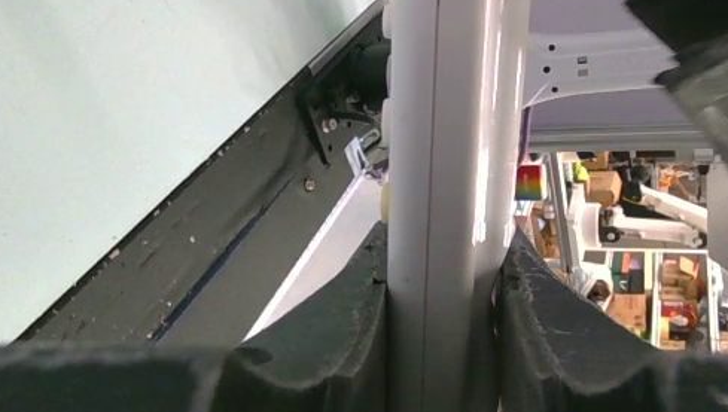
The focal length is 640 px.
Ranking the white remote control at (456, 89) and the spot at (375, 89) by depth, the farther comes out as the spot at (375, 89).
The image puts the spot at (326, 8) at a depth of 22.4 in.
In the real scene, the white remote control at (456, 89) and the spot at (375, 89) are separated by 19.6 in, point to point.
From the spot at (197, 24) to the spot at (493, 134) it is 14.7 in.
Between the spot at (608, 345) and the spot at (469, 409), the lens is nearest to the spot at (608, 345).
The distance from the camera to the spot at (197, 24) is 16.9 in.
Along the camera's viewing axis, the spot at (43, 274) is 13.5 in out.
